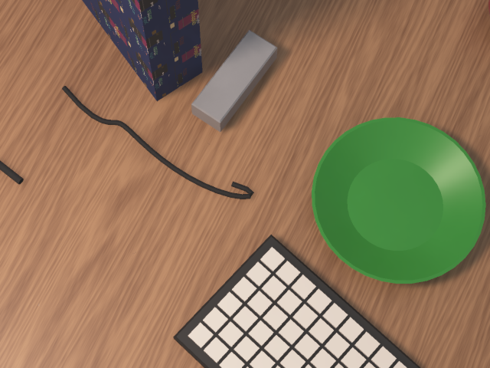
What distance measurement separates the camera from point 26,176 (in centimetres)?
90.1

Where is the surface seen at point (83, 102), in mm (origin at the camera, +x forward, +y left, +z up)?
(926, 159, 80)

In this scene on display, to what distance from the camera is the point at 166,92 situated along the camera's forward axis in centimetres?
92.3

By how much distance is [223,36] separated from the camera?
95.2 centimetres

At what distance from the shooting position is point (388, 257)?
2.863 feet

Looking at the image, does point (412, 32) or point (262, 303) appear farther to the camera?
point (412, 32)

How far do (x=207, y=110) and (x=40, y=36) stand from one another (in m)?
0.194

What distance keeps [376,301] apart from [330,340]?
6.1 centimetres

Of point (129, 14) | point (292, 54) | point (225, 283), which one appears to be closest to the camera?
point (129, 14)

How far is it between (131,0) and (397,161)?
30.7cm

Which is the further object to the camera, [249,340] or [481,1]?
[481,1]

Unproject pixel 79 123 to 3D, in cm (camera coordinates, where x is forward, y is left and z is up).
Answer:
(91.9, 16.1, 5.9)

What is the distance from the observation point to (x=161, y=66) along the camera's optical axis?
866 millimetres

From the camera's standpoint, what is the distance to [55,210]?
0.891 meters

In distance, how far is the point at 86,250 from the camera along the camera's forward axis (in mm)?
879

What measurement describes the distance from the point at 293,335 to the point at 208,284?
0.305ft

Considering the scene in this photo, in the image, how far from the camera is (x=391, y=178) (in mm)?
902
